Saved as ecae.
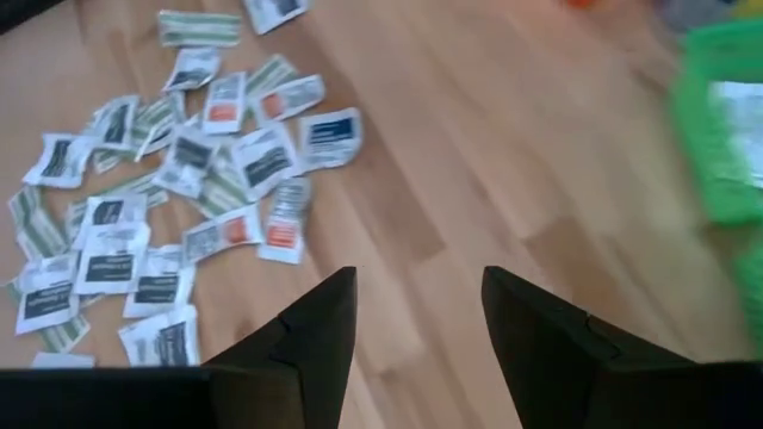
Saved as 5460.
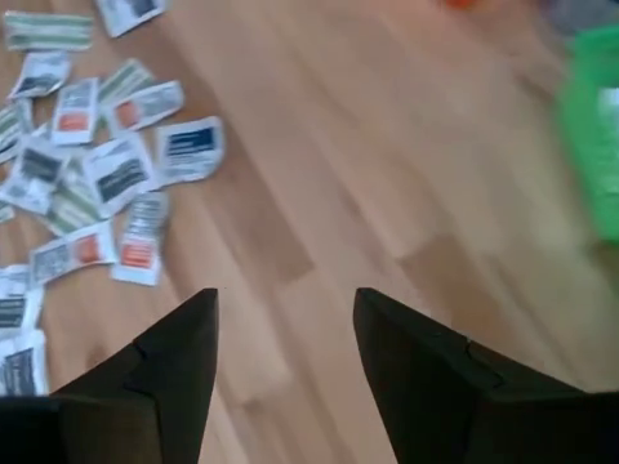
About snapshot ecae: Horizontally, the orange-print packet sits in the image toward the left.
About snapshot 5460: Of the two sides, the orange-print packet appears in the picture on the left.
